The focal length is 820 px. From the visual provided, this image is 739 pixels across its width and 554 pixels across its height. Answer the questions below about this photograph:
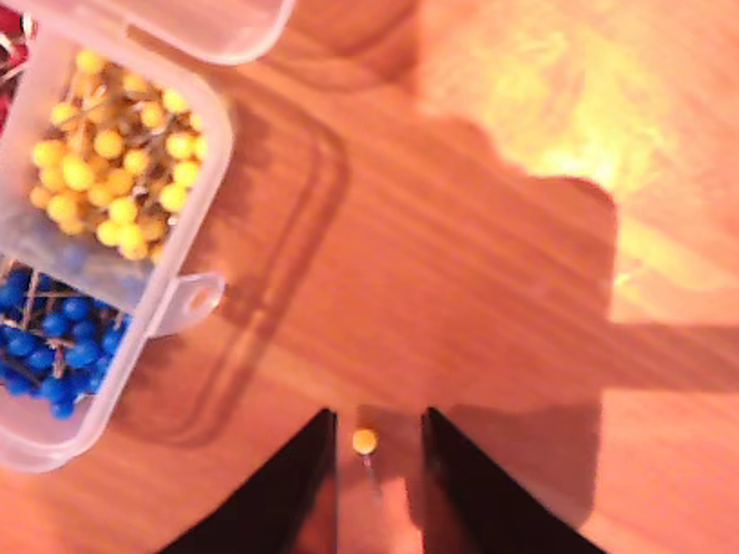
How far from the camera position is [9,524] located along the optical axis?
5.91 inches

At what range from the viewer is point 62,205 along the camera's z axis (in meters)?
0.12

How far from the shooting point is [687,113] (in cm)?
11.9

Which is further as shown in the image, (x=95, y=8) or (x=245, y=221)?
(x=245, y=221)

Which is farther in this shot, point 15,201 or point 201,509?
point 201,509

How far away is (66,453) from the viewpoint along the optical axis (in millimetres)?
125

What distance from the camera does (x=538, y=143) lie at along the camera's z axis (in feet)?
0.40

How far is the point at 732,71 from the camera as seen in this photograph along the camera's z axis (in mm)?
117

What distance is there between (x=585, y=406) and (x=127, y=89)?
0.09 meters

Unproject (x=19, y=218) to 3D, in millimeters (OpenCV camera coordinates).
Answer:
(-48, -8, 112)

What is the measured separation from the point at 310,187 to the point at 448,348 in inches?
1.36

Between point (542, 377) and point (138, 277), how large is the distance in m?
0.07

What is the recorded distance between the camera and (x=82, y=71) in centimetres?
11.5

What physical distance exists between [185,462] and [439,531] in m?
0.05

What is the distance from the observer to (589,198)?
12.4 centimetres

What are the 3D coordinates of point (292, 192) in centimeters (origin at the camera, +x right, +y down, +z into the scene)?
(-1.2, -1.3, 12.7)

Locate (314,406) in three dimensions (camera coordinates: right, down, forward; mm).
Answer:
(-9, 22, 139)

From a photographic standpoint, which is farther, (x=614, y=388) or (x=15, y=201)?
(x=614, y=388)

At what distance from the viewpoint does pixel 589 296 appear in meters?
0.13

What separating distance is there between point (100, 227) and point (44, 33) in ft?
0.09

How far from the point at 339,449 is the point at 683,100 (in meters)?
0.08
